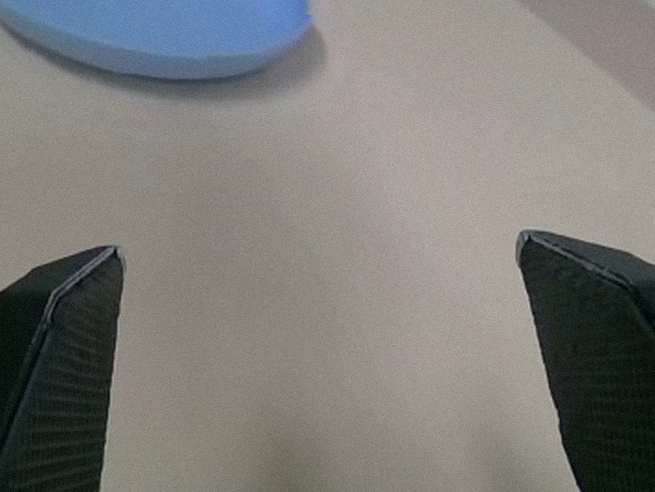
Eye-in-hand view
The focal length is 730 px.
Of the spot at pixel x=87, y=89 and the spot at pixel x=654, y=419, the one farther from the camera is the spot at pixel x=87, y=89.
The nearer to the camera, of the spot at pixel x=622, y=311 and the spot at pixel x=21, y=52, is the spot at pixel x=622, y=311.
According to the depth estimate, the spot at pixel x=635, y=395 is 8 centimetres from the camera.
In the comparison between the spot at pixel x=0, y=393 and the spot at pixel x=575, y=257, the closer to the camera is the spot at pixel x=0, y=393.
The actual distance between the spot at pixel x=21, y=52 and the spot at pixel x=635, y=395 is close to 32 centimetres.
